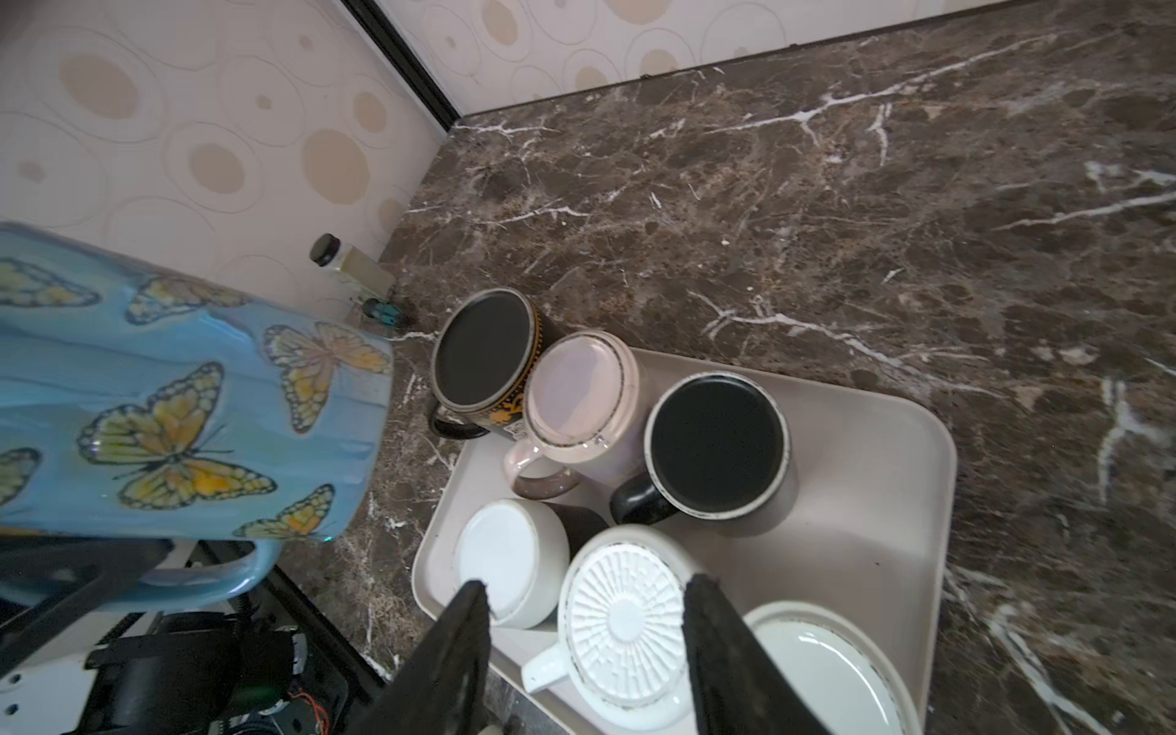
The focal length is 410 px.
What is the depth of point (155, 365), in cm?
12.3
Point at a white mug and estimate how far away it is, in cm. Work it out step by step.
Position in the image: (590, 399)
Edges: (523, 408), (644, 426)
Apparent span = √((644 - 523)² + (426 - 408)²) = 122 px
True span ≈ 7.9 cm
Distance from the camera = focal length · true span / apparent span = 410 · 7.9 / 122 = 26.5 cm
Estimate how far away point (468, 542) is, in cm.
26.7
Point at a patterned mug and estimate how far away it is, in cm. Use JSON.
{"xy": [193, 409], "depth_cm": 12.8}
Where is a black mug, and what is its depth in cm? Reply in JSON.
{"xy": [496, 338], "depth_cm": 31.8}
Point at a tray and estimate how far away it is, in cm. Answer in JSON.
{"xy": [851, 555], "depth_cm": 25.8}
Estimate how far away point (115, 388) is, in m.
0.116
